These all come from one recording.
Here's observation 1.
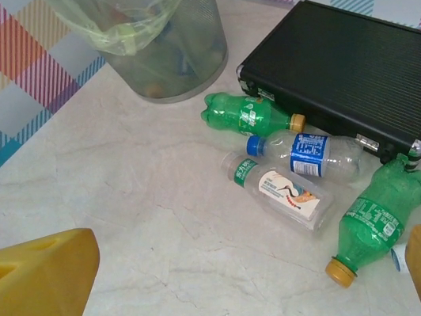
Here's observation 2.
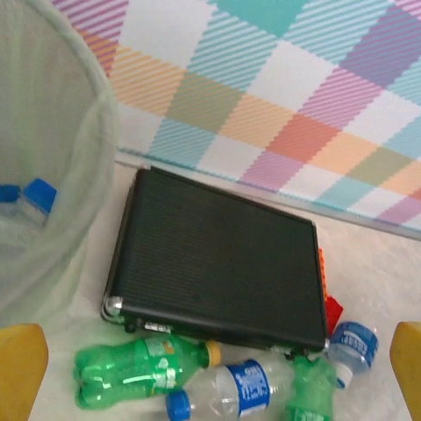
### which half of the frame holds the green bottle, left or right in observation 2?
left

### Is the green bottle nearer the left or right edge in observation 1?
right

